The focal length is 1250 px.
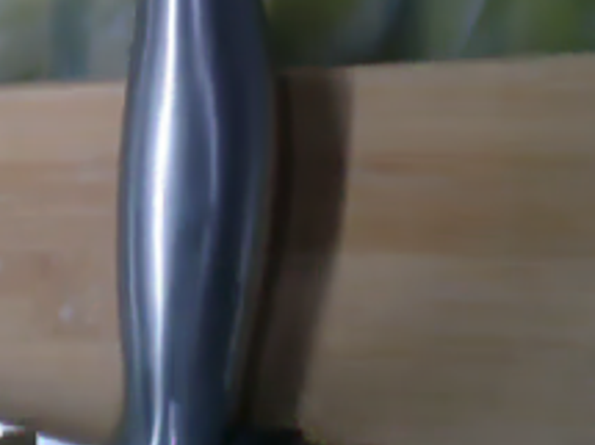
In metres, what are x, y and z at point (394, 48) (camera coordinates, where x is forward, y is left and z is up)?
(0.274, -0.021, 0.038)

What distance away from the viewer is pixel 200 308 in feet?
0.752

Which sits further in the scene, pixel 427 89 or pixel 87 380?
pixel 87 380

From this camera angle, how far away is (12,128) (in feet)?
0.918

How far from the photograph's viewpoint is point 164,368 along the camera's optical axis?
0.223m

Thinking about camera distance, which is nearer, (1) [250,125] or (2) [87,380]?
(1) [250,125]

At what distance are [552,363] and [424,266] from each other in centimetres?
3.0

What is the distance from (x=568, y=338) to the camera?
255mm

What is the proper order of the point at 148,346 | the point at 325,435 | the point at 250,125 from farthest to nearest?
1. the point at 325,435
2. the point at 250,125
3. the point at 148,346

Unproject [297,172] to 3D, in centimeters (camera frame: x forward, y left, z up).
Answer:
(26.4, 0.0, 1.0)

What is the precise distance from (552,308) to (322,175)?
0.052 metres

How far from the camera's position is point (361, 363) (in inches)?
10.44

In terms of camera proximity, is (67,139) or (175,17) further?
(67,139)

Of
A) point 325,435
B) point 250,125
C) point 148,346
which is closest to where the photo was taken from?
point 148,346

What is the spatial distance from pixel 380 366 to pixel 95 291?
0.212 feet

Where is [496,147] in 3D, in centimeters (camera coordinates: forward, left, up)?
(25.4, -3.9, 1.5)

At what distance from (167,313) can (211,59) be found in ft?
0.169

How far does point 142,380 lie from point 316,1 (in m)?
0.098

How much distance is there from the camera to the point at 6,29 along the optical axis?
0.296 metres

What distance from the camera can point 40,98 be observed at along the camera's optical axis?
0.278 metres

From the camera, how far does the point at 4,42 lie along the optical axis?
297 millimetres

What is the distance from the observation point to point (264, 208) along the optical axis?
0.253 metres

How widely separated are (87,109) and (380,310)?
0.078m
